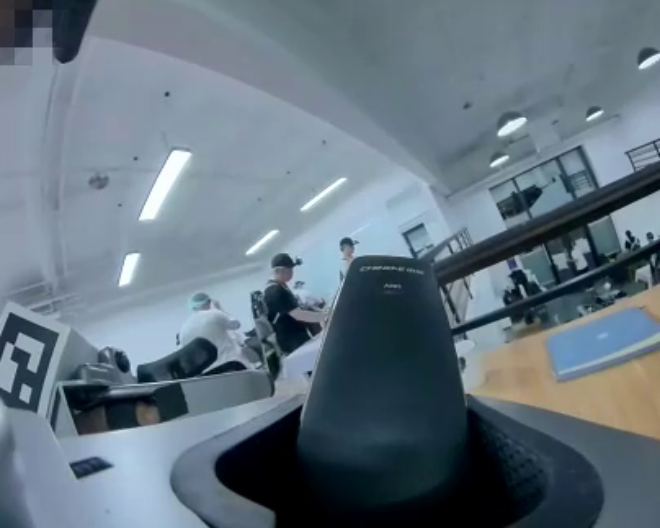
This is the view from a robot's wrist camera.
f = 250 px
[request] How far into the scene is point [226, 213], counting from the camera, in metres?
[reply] Its depth is about 4.798 metres.
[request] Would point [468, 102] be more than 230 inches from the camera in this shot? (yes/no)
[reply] No
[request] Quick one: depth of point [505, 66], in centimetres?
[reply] The camera is 246.2 centimetres from point [505, 66].
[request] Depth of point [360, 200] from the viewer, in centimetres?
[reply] Its depth is about 499.9 centimetres.
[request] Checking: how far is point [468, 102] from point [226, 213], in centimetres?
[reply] Approximately 473.1 centimetres.
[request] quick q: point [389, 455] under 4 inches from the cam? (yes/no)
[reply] Yes
